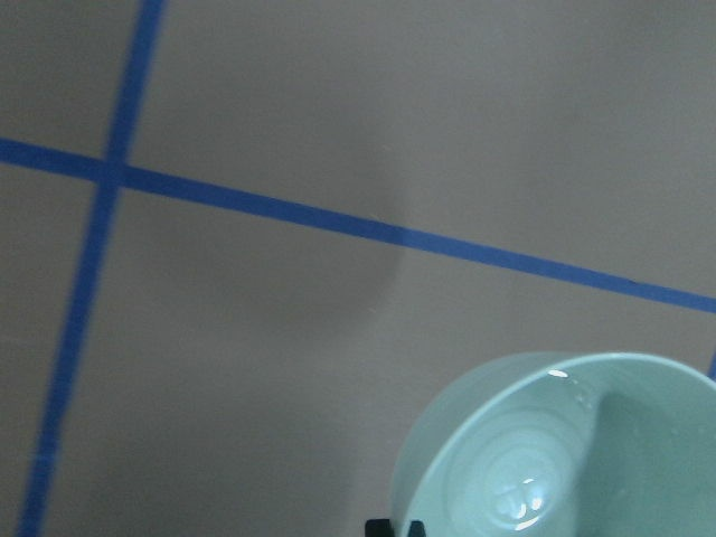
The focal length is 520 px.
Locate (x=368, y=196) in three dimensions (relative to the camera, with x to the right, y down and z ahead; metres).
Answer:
(0.005, -0.038, 0.264)

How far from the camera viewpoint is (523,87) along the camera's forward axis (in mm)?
278

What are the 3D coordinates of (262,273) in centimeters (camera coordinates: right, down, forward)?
(-4.7, 0.1, 25.5)

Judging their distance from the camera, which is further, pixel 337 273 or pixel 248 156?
pixel 337 273

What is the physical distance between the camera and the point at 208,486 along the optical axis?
0.876ft

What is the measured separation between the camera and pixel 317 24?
0.241 meters

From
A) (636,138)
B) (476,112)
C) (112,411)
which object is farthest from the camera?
(636,138)

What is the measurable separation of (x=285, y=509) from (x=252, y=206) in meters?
0.165

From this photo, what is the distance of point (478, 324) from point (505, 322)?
0.058 feet

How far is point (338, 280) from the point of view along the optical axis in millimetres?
267

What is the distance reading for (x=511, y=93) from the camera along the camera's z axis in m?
0.276

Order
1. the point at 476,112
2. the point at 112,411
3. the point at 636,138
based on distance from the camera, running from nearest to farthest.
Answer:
the point at 112,411
the point at 476,112
the point at 636,138

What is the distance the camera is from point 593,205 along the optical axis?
1.002 feet

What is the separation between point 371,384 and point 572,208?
154 millimetres

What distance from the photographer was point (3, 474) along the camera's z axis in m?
0.236

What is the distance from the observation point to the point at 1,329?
0.739 feet

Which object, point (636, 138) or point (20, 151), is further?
point (636, 138)

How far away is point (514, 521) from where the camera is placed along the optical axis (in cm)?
19.9

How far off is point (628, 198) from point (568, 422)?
0.172m

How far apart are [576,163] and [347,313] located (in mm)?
157

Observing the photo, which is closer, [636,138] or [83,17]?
[83,17]

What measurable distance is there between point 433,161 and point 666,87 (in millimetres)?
156

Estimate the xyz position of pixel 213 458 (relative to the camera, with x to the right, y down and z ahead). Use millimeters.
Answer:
(-74, 96, 265)
